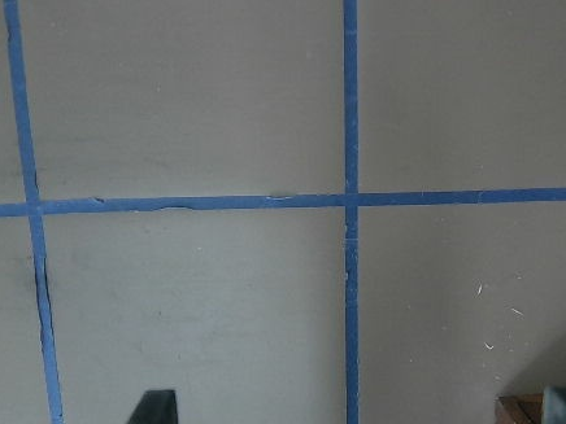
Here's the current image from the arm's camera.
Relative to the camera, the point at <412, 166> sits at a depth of 45.4 centimetres.
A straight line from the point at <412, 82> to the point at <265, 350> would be 23.5 centimetres long.
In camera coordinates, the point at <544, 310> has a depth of 46.6 centimetres.
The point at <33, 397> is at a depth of 49.2 centimetres.
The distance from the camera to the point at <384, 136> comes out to 45.2 centimetres.
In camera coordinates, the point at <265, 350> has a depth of 47.9 centimetres.
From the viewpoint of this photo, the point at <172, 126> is 45.7 centimetres away.
